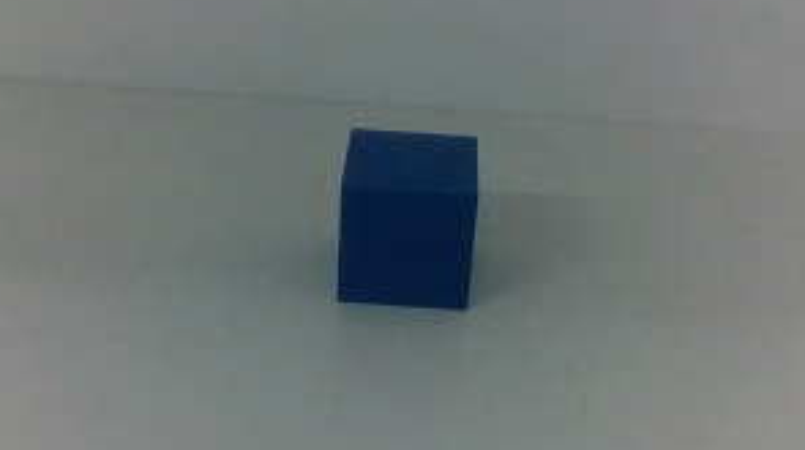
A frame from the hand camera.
The distance from the camera to the blue cube is 18 inches.
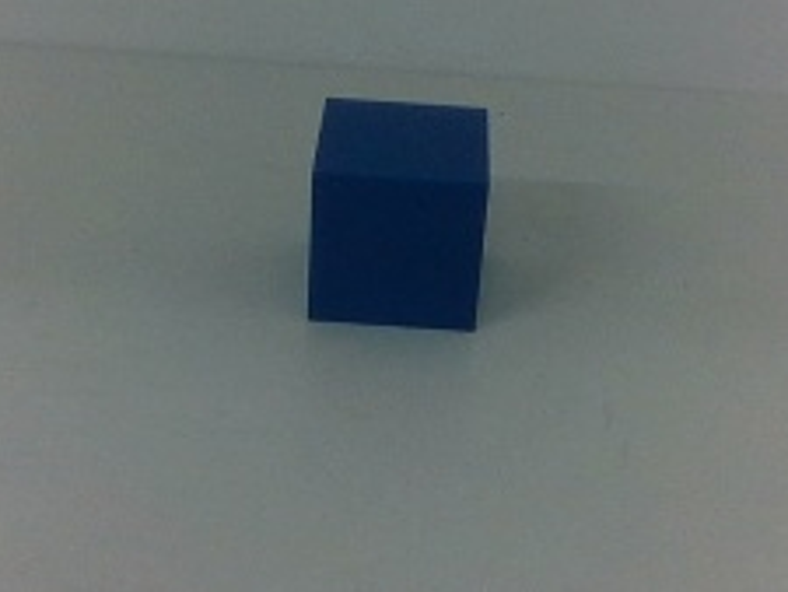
The distance from the camera to the blue cube is 18 inches.
